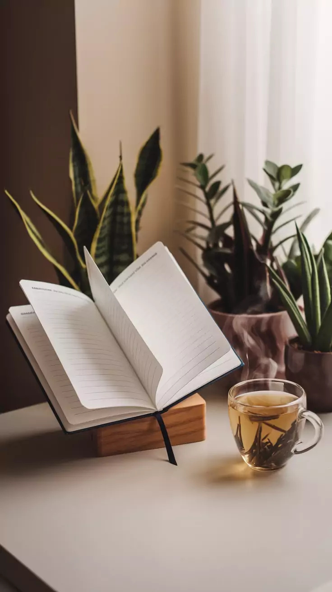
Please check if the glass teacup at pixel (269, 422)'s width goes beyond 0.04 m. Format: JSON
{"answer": true}

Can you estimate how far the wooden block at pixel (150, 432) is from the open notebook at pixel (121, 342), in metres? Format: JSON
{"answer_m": 0.11}

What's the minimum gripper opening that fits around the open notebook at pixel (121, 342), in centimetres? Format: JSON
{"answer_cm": 23}

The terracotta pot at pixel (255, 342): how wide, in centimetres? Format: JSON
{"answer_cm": 13}

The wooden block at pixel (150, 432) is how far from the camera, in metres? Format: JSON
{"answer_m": 1.06}

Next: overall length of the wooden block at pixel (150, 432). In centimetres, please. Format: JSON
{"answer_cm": 13}

